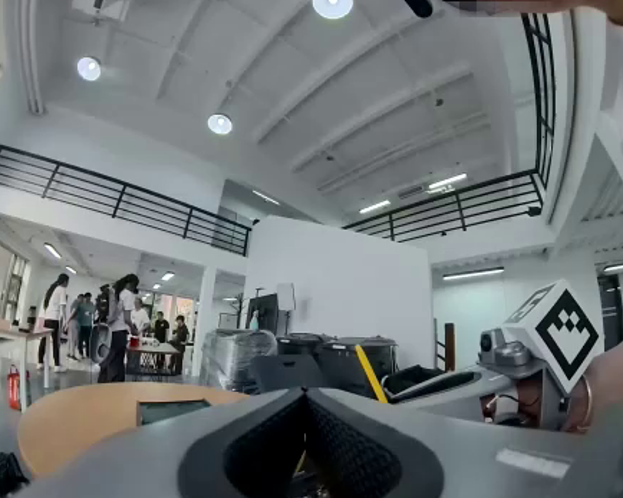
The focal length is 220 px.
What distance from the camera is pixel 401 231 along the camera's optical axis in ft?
15.250

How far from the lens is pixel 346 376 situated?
57.72 inches

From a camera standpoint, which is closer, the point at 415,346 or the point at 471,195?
the point at 415,346

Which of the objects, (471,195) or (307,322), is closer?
(307,322)

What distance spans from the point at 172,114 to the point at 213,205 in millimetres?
2516

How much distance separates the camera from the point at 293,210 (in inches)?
264.09

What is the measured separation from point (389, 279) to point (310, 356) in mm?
1412

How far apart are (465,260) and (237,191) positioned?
19.830ft

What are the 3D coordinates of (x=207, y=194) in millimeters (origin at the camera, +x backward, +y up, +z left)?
(-4858, 1343, 2432)

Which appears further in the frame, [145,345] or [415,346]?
[145,345]

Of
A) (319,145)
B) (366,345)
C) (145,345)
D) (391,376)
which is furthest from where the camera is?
(319,145)

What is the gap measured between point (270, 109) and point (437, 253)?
194.84 inches

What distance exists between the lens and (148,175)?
3883 millimetres

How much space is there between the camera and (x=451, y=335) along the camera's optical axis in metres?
2.796

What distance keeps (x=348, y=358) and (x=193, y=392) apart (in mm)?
1122

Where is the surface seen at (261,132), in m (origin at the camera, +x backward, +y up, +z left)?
(-5.483, 3.111, 1.280)

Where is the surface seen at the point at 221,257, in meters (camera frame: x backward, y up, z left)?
(-4.603, -0.156, 1.984)

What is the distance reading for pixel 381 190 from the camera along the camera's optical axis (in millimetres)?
7316

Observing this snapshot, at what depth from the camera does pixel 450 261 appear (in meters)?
3.671

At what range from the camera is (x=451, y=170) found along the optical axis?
5.977 meters

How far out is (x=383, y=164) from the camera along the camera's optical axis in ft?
20.145

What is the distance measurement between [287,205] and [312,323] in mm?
4318

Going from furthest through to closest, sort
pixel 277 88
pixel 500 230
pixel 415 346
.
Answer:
pixel 277 88, pixel 500 230, pixel 415 346
